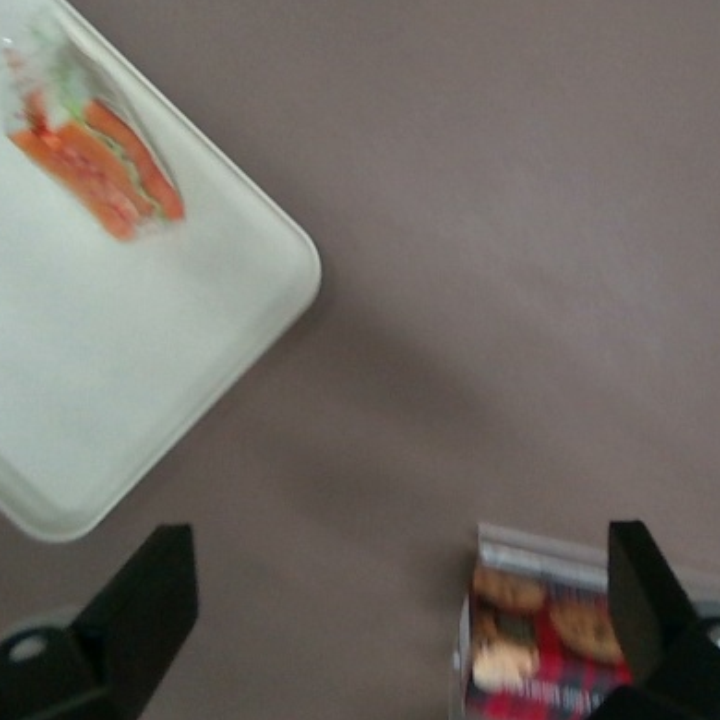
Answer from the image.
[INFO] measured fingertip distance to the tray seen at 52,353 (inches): 15.5
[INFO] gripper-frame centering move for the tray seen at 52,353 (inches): left 9.9, then down 1.2
